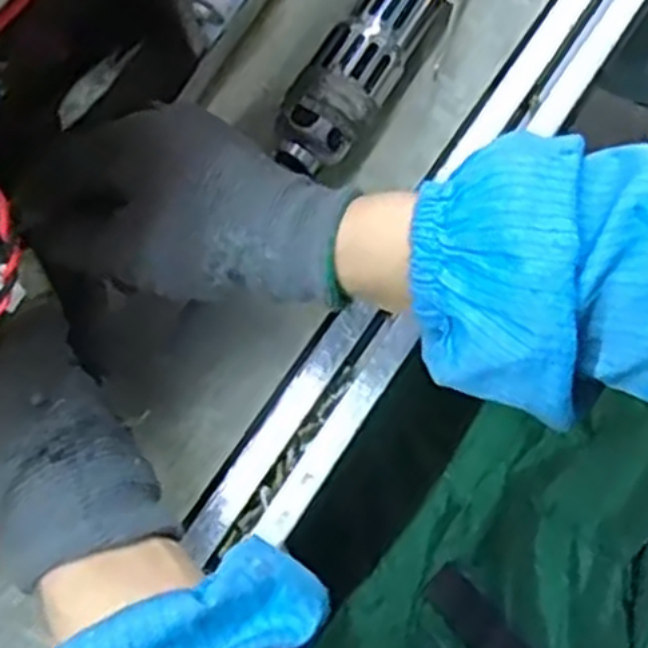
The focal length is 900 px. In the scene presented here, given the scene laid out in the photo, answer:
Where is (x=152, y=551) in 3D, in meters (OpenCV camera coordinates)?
(-0.061, 0.082, 0.348)

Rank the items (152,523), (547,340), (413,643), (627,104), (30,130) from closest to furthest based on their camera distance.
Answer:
1. (547,340)
2. (152,523)
3. (30,130)
4. (413,643)
5. (627,104)

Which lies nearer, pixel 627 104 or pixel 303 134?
pixel 303 134

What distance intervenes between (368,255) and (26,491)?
148 mm

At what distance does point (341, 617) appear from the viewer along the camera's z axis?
54.4 centimetres

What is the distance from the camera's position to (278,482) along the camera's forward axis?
444 mm

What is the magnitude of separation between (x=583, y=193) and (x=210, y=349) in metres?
0.194

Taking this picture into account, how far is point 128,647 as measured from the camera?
12.28 inches

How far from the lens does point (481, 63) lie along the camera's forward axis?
0.471m

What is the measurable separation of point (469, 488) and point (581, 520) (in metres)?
0.122

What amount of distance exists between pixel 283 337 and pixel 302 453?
0.058m

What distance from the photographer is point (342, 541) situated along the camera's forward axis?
60.0 cm

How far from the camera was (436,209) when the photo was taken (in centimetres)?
34.0

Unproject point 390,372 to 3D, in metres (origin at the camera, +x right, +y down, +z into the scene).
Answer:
(0.033, 0.023, 0.443)

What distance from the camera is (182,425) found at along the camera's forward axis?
43.7 cm

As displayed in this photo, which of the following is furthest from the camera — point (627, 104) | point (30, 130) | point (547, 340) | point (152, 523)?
point (627, 104)

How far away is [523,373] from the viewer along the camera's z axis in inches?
13.00

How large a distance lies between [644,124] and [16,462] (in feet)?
3.128

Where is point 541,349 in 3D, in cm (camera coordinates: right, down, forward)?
(7.7, 0.9, 31.7)

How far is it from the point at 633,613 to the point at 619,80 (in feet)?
3.061

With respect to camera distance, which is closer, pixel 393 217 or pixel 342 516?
pixel 393 217

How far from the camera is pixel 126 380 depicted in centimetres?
43.1

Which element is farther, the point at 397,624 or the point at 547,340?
the point at 397,624
